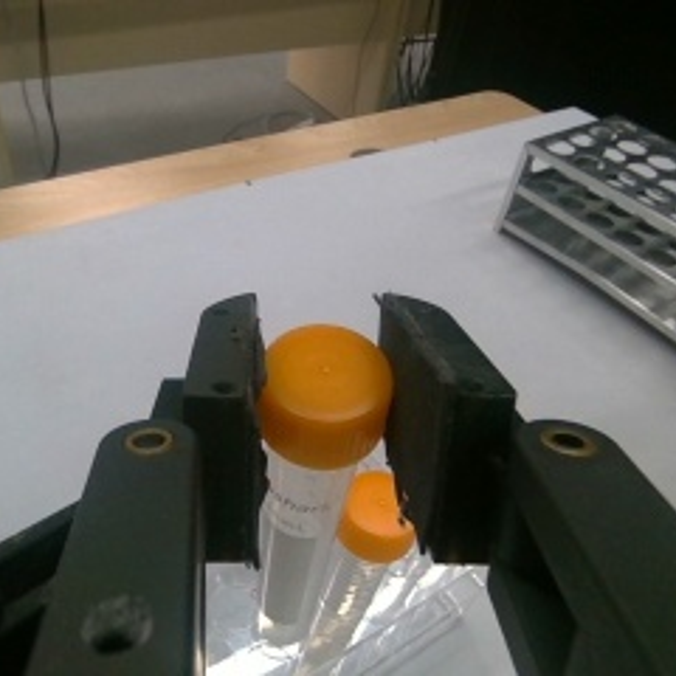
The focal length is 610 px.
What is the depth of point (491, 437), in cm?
7.8
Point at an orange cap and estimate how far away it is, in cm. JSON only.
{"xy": [328, 387], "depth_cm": 9.8}
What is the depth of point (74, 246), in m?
0.419
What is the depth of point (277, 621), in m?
0.153
